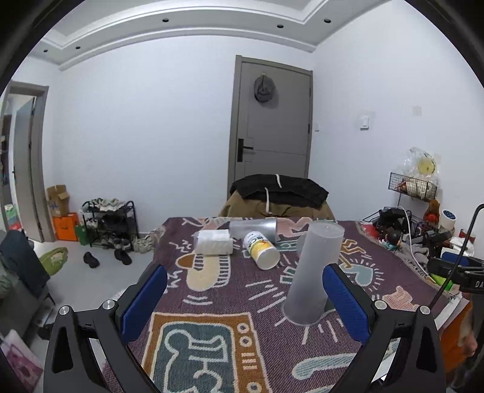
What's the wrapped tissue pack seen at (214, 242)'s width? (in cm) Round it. 7 cm.
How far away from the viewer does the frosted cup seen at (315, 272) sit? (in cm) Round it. 26 cm.
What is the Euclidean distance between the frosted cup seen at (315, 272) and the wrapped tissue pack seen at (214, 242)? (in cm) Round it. 29 cm.
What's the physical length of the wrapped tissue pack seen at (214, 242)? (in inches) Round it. 4 in.
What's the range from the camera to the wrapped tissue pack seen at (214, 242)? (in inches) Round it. 19 in.
